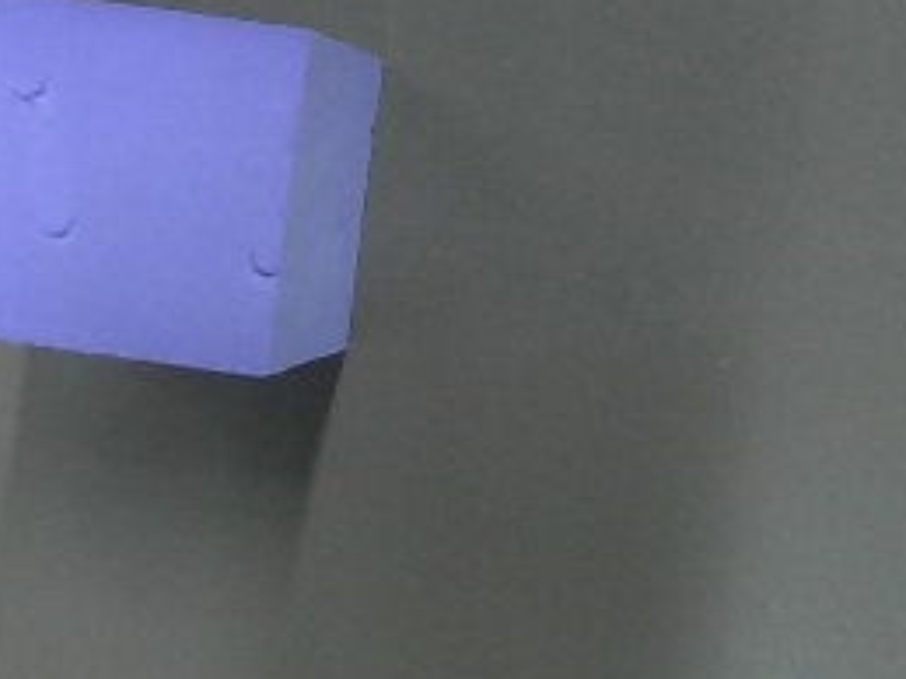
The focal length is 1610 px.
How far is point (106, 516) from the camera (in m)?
0.338
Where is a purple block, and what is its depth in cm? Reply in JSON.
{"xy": [155, 180], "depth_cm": 27.7}
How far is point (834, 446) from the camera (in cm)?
32.7
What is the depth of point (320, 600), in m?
0.334
